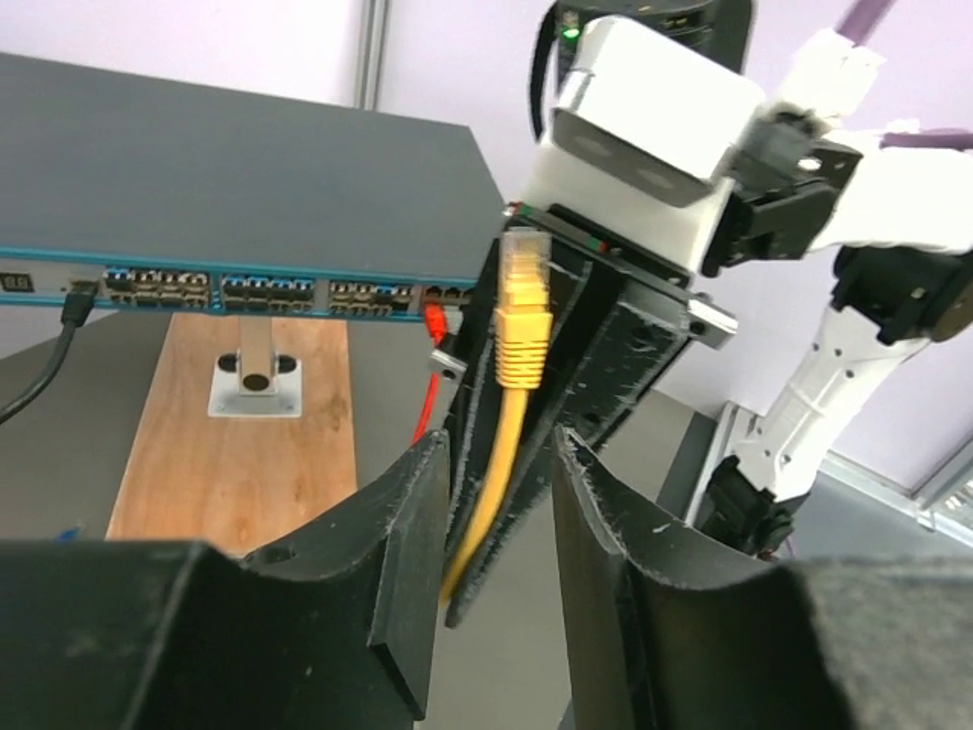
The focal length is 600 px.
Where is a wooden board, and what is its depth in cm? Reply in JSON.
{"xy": [234, 482], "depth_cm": 59.3}
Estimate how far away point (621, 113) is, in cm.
13.2
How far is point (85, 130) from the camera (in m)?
0.449
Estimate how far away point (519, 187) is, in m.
0.924
